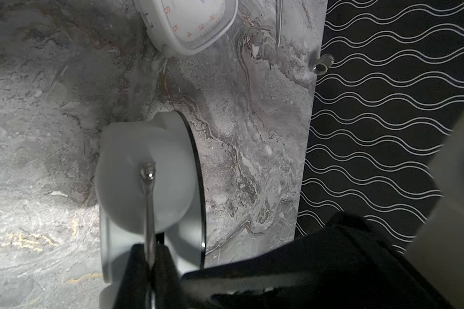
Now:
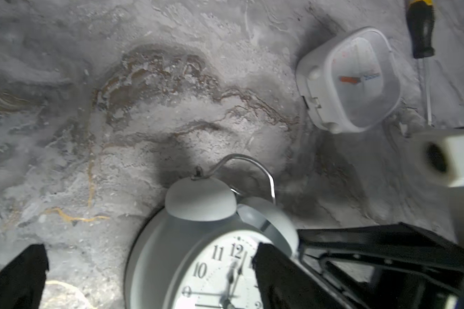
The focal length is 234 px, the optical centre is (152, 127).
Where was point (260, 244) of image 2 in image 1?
moved
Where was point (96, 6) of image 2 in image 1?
out of view
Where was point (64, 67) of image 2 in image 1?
out of view
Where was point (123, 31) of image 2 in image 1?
out of view
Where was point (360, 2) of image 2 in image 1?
out of view
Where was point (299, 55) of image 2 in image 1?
out of view
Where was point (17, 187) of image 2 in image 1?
out of view
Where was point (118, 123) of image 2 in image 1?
out of view
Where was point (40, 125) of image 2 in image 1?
out of view
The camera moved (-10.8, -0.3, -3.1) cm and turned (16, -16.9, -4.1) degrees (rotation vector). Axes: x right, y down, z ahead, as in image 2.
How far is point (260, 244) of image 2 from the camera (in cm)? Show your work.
Same point in image 1: it moved, so can't triangulate
Depth ≈ 9.5 cm
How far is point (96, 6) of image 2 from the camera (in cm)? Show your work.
Same point in image 1: out of view, so can't triangulate
Depth ≈ 18.1 cm
